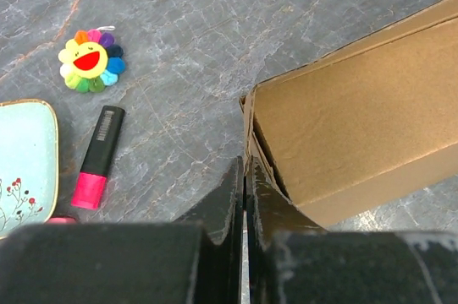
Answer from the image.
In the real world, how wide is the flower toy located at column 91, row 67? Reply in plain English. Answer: Somewhere near 6 centimetres.
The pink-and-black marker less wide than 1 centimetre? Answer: no
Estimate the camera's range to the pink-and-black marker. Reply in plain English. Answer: Approximately 33 centimetres.
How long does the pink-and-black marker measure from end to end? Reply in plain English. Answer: Approximately 10 centimetres.
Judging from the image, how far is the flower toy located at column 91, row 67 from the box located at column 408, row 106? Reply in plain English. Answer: They're about 32 centimetres apart.
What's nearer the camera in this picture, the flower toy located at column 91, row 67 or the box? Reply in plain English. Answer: The box is closer.
